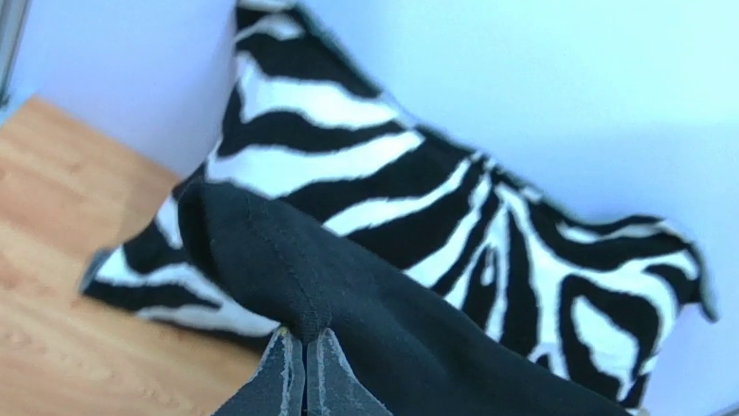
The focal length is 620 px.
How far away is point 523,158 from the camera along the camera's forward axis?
776mm

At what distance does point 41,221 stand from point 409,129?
1.377 ft

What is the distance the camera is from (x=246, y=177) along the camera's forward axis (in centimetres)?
62.2

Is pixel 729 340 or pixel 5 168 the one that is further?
pixel 729 340

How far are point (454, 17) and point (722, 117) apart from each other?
1.053 feet

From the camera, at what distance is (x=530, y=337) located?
2.308 feet

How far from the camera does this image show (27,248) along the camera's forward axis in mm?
618

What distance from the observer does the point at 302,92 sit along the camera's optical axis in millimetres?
643

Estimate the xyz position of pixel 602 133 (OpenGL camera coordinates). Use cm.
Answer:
(26.6, 8.4, -75.0)

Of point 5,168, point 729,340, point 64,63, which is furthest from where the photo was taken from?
point 729,340

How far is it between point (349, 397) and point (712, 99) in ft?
2.420

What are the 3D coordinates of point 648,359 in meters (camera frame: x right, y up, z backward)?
(0.345, -0.190, -0.785)

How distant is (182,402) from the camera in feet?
1.987

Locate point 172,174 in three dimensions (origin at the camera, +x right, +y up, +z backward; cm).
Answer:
(-27.0, 4.5, -82.6)

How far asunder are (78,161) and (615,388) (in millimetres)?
718

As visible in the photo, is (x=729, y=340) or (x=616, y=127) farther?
(x=729, y=340)

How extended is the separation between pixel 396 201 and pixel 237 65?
231 millimetres

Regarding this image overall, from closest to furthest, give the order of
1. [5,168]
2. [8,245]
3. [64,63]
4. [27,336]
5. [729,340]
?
[27,336], [8,245], [5,168], [64,63], [729,340]

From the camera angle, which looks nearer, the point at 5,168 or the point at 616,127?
the point at 5,168

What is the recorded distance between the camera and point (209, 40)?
71.0cm

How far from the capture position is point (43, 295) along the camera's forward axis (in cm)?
59.3

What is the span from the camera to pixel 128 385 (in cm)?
58.1

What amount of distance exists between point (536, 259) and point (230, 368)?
36.7 cm
